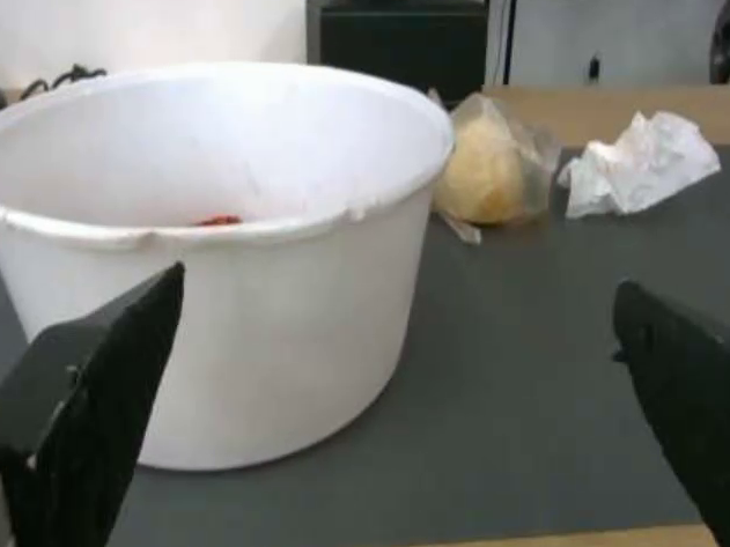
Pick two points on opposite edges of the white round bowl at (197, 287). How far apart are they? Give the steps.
Real span ≈ 21.5 cm
Opposite edges: (197, 64), (197, 470)
Span in the image = 470 − 64 = 406 px
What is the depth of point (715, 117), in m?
0.668
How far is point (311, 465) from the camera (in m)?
0.242
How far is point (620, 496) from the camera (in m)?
0.228
